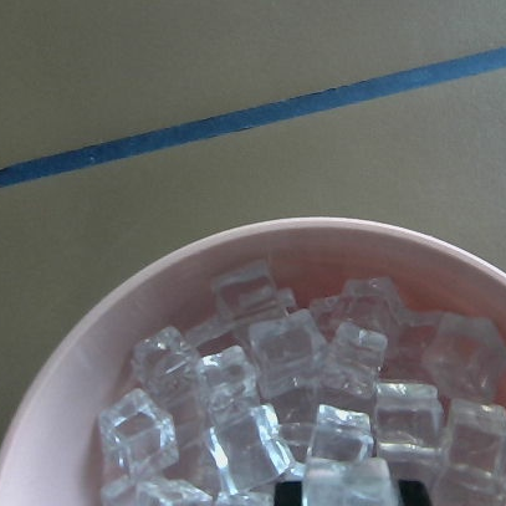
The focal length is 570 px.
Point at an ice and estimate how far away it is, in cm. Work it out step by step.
Position in the image: (466, 357)
Opposite edges: (449, 395), (484, 318)
Apparent size = √((484 − 449)² + (395 − 318)²) = 85 px
Real size ≈ 3.1 cm
Depth = focal length × real size / apparent size = 570 × 3.1 / 85 = 20.8 cm
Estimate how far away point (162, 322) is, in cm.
21.5
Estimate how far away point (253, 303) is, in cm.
21.4
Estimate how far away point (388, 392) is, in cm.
20.7
